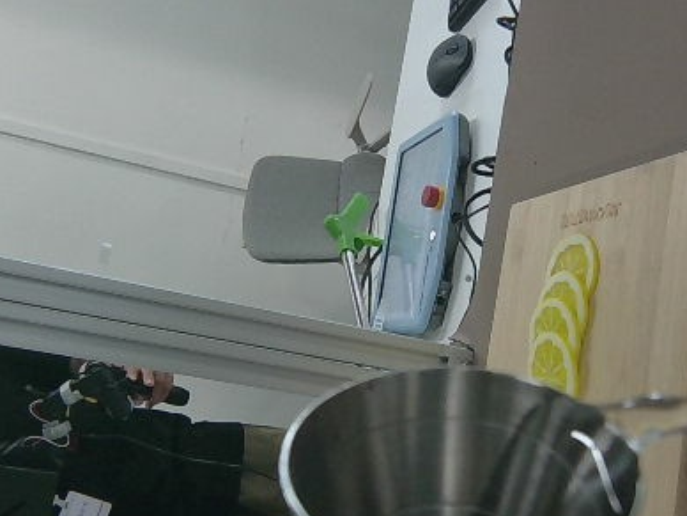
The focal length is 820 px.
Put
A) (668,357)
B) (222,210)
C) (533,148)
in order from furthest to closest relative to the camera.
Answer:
(222,210)
(533,148)
(668,357)

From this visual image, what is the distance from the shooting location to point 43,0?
252.9 centimetres

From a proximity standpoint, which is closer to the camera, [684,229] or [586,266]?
[684,229]

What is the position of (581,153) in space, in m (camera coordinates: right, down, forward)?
(0.174, -0.077, 0.598)

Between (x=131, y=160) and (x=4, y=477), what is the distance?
1.52m

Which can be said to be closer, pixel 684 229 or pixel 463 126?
pixel 684 229

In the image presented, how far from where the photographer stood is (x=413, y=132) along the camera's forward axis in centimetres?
133.1

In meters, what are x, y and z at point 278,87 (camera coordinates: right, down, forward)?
(-0.209, -0.554, 2.705)

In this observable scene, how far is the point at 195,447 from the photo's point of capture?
1.66 m

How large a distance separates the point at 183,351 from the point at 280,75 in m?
2.19

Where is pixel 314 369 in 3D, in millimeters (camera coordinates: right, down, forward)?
(-23, 88, 650)

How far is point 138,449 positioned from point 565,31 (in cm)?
122.2

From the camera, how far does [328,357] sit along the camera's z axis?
2.143 ft

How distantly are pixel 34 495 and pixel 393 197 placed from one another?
0.67 m

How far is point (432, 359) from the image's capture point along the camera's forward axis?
0.67 m

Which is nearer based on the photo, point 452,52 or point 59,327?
point 59,327

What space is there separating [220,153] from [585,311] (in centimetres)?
221.9

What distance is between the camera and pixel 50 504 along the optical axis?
1.17 m

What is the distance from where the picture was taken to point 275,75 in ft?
8.87

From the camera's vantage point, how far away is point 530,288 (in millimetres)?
589

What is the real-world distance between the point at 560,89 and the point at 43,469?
91.7cm

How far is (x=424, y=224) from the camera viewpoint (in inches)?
43.56

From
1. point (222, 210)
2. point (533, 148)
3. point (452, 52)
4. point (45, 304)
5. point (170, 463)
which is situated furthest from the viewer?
point (222, 210)
